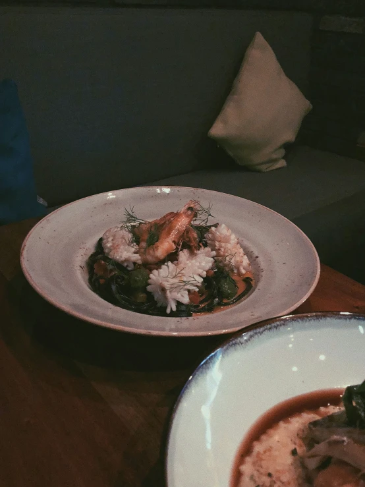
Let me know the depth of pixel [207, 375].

39.8 cm

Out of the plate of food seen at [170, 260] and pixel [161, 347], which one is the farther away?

the plate of food seen at [170, 260]

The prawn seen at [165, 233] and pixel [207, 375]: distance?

21.3 cm

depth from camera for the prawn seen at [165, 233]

58.6 cm

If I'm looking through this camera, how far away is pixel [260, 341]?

42.0 cm

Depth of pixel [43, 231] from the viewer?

59.9 cm

